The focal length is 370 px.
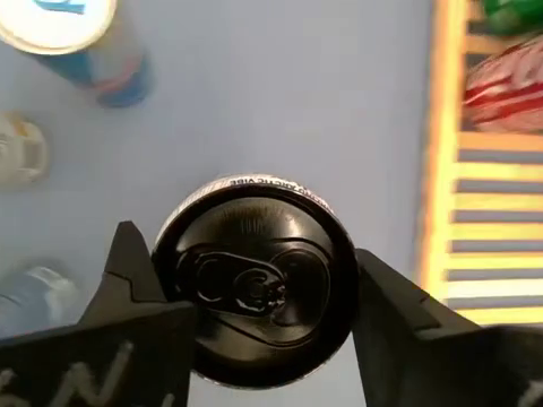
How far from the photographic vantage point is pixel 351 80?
11.82 inches

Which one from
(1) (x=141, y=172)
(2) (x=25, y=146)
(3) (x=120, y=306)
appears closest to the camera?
(3) (x=120, y=306)

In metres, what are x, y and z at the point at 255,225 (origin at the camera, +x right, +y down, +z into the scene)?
(-0.004, 0.006, 0.093)

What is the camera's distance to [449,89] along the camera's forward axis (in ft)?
0.971

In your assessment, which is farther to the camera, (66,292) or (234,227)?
(66,292)

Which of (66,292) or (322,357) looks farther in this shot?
(66,292)

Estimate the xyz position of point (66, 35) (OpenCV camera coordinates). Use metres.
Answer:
(-0.081, -0.066, 0.139)

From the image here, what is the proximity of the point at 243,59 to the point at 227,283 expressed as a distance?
0.231 metres

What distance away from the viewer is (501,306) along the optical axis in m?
0.333

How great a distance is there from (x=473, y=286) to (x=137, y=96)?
31.7 centimetres

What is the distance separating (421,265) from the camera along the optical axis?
0.316 meters

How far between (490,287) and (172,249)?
327 mm

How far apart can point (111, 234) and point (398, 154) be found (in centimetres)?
24.0

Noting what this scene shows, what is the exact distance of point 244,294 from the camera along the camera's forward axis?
92 mm

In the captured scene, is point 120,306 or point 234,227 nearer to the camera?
point 120,306

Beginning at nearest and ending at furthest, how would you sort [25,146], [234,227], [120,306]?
[120,306] < [234,227] < [25,146]

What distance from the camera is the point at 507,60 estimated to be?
0.262 meters

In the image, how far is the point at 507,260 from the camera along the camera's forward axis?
330 mm

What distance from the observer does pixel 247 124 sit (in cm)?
28.6

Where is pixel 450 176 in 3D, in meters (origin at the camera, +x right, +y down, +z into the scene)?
(0.144, -0.021, 0.304)

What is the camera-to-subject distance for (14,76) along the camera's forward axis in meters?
0.249

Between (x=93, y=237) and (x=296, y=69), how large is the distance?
8.01 inches

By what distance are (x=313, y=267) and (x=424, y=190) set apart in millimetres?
249
